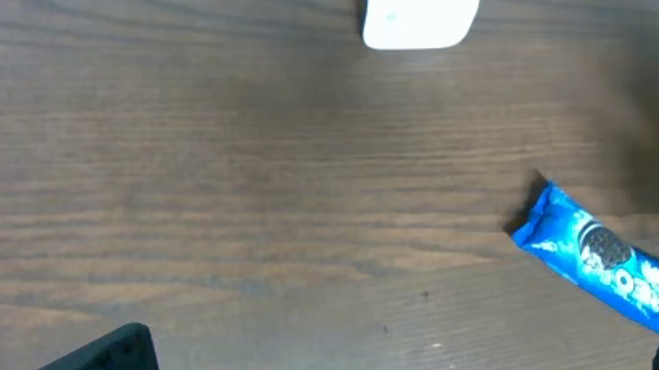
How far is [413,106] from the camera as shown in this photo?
0.42 meters

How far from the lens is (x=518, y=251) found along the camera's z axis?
390 mm

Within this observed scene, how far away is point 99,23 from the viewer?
0.41 meters

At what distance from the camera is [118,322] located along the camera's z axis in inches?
13.77

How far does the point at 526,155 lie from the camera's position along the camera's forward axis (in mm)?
414

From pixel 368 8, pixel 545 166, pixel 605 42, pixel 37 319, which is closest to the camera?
pixel 37 319

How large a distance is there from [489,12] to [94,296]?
38.1 centimetres

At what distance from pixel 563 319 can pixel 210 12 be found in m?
0.36

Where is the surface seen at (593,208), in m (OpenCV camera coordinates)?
(0.218, 0.020, 0.407)

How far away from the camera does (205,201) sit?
377mm

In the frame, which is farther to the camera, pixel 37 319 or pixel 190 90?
pixel 190 90

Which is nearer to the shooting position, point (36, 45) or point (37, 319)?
point (37, 319)

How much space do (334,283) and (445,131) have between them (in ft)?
0.49

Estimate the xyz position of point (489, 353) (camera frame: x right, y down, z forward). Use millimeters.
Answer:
(114, 121, 365)

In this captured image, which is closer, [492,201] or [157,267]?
[157,267]

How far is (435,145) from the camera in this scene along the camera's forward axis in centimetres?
40.9

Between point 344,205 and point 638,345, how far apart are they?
252mm

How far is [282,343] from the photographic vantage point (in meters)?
0.35

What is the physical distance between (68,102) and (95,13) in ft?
0.24

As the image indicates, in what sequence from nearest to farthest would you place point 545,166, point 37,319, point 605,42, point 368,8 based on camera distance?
point 37,319 < point 368,8 < point 545,166 < point 605,42

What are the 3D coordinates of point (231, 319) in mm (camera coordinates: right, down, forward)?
(-62, 88, 356)

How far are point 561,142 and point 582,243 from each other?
102mm

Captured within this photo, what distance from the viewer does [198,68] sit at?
1.332 ft
